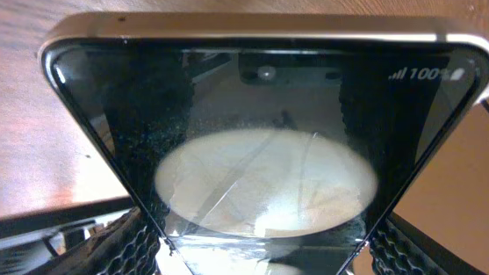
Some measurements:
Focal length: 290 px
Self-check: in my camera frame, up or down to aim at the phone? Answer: up
